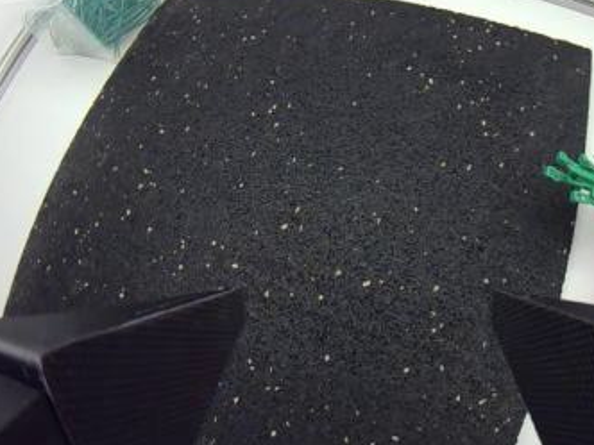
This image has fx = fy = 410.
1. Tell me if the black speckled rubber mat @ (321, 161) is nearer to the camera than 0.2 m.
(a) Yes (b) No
b
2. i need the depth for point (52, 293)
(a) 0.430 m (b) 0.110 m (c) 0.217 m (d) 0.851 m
a
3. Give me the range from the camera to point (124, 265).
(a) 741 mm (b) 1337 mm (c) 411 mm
c
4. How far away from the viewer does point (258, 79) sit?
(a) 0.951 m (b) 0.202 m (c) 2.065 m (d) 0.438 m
d
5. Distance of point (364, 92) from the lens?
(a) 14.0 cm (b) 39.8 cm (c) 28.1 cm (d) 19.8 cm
b
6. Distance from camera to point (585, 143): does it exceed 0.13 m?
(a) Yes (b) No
a
